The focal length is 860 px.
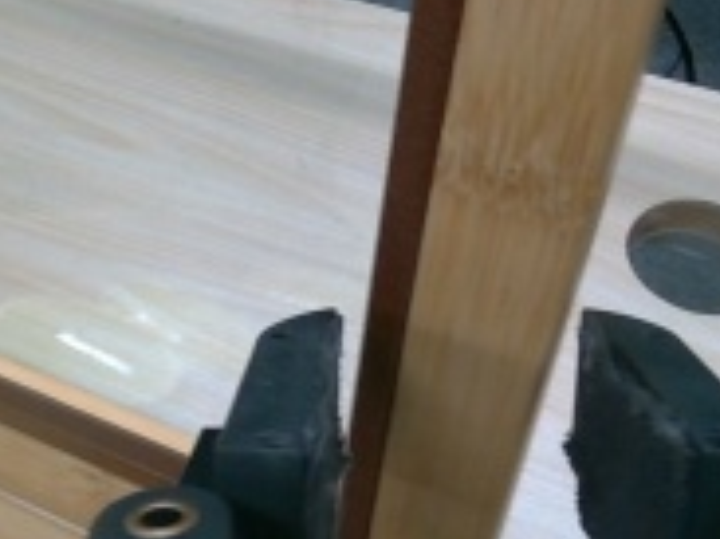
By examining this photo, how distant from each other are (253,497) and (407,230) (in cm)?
3.0

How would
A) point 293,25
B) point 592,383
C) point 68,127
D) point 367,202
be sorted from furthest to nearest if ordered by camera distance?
point 293,25 > point 68,127 > point 367,202 > point 592,383

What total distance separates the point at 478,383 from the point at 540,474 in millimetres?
161

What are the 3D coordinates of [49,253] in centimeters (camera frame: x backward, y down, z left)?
(-29.4, -0.5, 10.5)

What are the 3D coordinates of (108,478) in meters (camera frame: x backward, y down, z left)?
(-0.146, 0.036, 0.043)

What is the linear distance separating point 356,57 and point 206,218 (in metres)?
0.101

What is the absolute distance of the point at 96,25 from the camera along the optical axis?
0.375 meters

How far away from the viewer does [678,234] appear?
0.297 metres

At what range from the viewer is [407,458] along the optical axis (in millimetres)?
97

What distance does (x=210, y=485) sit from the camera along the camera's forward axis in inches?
2.89

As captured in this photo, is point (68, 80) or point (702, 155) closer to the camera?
point (702, 155)

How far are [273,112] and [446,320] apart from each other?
0.862ft

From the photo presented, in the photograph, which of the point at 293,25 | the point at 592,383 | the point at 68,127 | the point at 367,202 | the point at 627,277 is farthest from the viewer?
the point at 293,25

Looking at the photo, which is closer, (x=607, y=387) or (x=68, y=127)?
(x=607, y=387)

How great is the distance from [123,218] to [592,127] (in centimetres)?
25.3

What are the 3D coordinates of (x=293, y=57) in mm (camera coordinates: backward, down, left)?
(-357, -87, 27)

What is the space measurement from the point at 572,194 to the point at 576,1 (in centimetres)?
1.6

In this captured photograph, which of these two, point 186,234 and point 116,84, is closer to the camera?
point 186,234

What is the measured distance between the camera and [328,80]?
34.6 centimetres

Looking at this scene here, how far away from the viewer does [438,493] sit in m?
0.098

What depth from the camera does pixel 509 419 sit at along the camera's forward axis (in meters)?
0.089

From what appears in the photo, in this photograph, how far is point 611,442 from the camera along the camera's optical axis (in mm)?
85

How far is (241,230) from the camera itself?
11.73 inches
